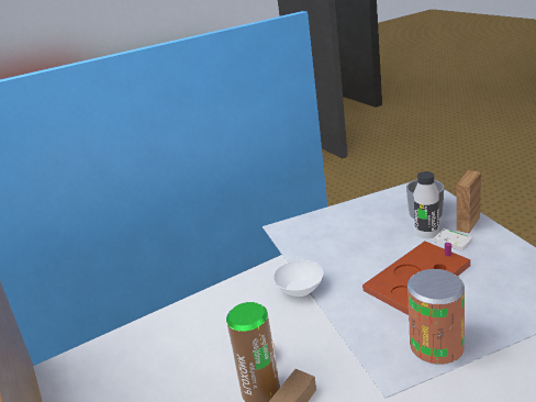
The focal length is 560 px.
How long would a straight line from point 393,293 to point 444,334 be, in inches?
6.4 inches.
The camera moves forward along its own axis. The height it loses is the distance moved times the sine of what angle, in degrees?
28°.
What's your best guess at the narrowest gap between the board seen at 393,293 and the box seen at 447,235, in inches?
0.8 inches.
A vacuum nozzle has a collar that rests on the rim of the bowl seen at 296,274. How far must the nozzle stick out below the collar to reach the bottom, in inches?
1.1 inches.
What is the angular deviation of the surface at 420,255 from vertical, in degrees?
90°.
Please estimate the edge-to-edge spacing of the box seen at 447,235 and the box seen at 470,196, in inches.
0.7 inches.
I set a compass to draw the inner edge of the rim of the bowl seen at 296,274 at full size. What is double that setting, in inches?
3.3 inches.
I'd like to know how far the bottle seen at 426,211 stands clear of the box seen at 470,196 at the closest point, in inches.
1.2 inches.
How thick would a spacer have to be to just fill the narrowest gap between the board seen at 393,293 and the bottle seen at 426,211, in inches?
1.1 inches.
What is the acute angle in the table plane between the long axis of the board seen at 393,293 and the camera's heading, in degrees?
55°.
